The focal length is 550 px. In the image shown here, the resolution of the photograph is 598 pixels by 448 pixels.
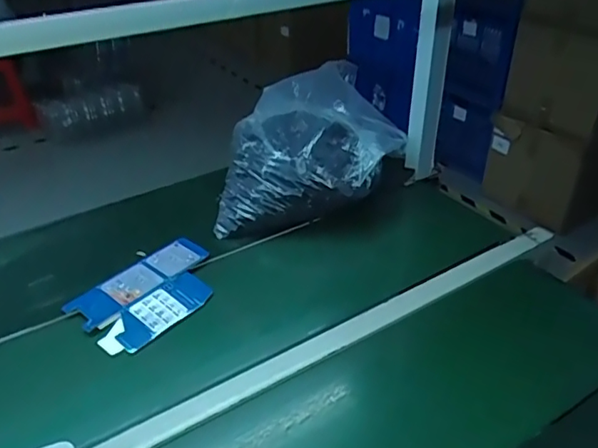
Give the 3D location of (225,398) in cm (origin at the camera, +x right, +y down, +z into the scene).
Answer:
(-9.6, 22.9, 72.7)

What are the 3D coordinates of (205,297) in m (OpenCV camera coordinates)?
(-0.148, 0.116, 0.875)

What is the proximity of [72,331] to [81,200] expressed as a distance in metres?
2.061

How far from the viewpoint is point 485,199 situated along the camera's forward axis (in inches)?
94.47

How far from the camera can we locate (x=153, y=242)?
102.7cm

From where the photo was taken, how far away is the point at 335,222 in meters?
1.075

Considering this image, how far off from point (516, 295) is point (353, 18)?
1.834 m

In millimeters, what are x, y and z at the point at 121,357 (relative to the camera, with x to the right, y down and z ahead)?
(-255, 192, 797)

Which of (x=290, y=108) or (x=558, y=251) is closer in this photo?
(x=290, y=108)

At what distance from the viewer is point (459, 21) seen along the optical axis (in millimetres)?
2203

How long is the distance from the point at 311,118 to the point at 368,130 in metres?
0.112

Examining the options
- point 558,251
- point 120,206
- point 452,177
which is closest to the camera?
point 120,206

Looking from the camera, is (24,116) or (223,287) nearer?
(223,287)

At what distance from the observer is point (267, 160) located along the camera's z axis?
0.989 meters

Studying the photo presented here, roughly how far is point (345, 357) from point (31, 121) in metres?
2.209

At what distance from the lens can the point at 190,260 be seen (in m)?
0.936

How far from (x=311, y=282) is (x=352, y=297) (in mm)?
83

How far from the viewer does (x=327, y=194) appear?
98.9 centimetres

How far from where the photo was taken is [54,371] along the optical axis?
29.96 inches

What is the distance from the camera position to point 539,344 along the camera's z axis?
3.213 ft

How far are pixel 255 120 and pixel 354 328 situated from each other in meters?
0.453

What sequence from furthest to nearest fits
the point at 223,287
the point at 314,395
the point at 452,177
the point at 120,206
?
the point at 452,177
the point at 120,206
the point at 223,287
the point at 314,395

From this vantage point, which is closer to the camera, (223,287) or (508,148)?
(223,287)
